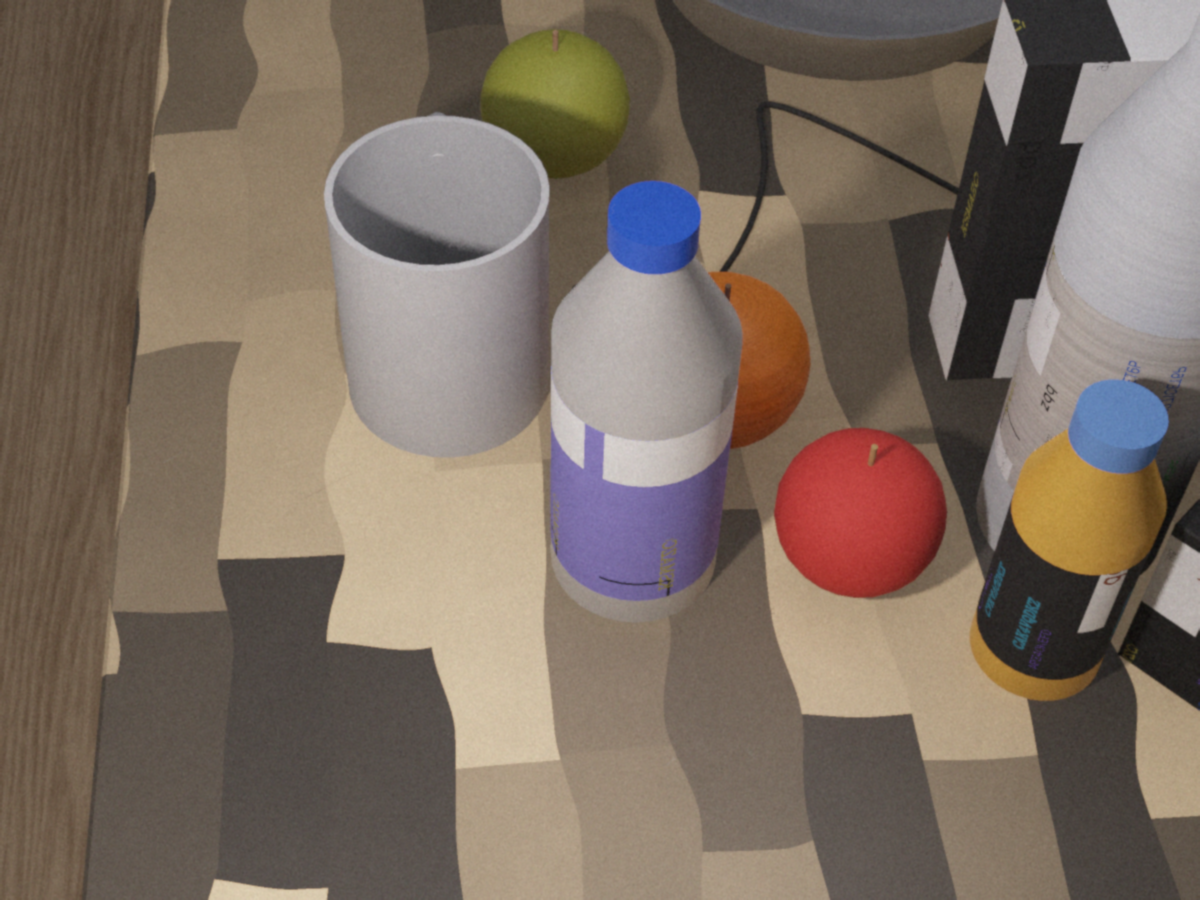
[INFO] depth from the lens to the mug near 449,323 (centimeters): 70.6
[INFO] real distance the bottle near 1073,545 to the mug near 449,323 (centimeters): 24.6
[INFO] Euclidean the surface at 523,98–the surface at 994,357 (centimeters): 23.9
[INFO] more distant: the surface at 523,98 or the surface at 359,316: surface at 523,98
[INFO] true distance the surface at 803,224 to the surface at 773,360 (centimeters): 15.1
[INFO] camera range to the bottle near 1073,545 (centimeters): 62.8
